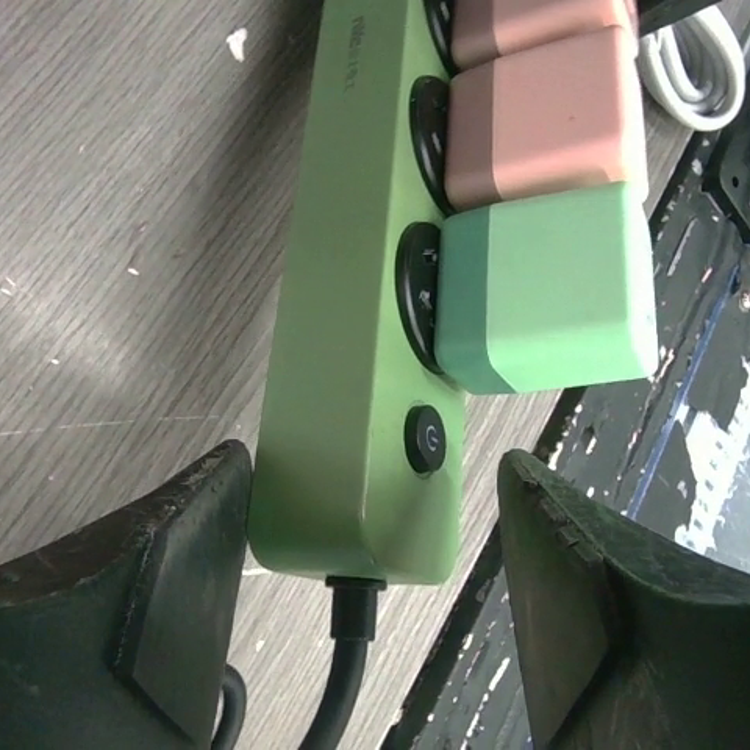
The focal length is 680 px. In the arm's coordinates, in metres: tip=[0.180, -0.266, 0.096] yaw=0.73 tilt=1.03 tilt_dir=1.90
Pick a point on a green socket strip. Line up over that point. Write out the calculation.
Green socket strip: pixel (358, 449)
Going straight down, the gripper lands at: (372, 460)
Gap right in the picture ≈ -0.012 m
Gap up in the picture ≈ 0.004 m
Picture right, in the arm's axes = (cos(yaw), sin(yaw)) = (cos(0.73), sin(0.73)) = (0.745, 0.667)
Picture up, in the arm's axes = (-sin(yaw), cos(yaw)) = (-0.667, 0.745)
Move = gap right · picture right + gap up · picture up = -0.012 · (0.745, 0.667) + 0.004 · (-0.667, 0.745) = (-0.012, -0.005) m
Goal = tip + move = (0.180, -0.266) + (-0.012, -0.005) = (0.168, -0.271) m
Distance to move = √((-0.012)² + (-0.005)²) = 0.013 m
Already lined up (within 0.02 m)? 0.013 < 0.02, so yes
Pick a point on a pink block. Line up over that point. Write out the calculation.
Pink block: pixel (547, 128)
Going straight down, the gripper lands at: (372, 460)
Gap right in the picture ≈ 0.038 m
Gap up in the picture ≈ 0.076 m
Picture right, in the arm's axes = (cos(yaw), sin(yaw)) = (cos(0.73), sin(0.73)) = (0.745, 0.667)
Picture up, in the arm's axes = (-sin(yaw), cos(yaw)) = (-0.667, 0.745)
Move = gap right · picture right + gap up · picture up = 0.038 · (0.745, 0.667) + 0.076 · (-0.667, 0.745) = (-0.022, 0.082) m
Goal = tip + move = (0.180, -0.266) + (-0.022, 0.082) = (0.158, -0.184) m
Distance to move = √((-0.022)² + 0.082²) = 0.085 m
Already lined up (within 0.02 m)? 0.085 ≥ 0.02, so no
